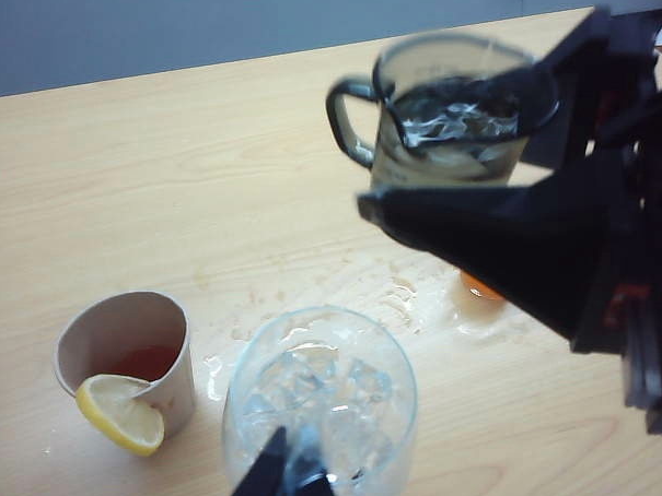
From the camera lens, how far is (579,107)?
185 millimetres

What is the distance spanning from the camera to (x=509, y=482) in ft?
1.119

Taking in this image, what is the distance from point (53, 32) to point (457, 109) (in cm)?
120.8

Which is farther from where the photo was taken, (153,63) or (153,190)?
(153,63)

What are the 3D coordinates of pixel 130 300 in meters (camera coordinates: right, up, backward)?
(-0.128, -0.034, -0.321)

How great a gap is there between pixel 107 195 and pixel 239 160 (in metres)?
0.137

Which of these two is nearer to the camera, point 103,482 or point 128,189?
point 103,482

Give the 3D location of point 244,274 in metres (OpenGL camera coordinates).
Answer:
(-0.078, -0.024, -0.447)

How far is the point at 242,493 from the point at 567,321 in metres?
0.114

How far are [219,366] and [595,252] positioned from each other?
314 millimetres

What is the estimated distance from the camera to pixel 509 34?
0.753 m

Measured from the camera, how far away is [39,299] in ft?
1.383

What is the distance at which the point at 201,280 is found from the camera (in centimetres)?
44.1

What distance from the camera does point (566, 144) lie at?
0.196m

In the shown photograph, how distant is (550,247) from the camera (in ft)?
0.480

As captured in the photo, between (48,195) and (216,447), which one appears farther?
(48,195)

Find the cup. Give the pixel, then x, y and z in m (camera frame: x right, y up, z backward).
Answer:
(418,150), at (0.028, 0.031, -0.156)

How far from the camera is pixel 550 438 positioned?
1.186ft
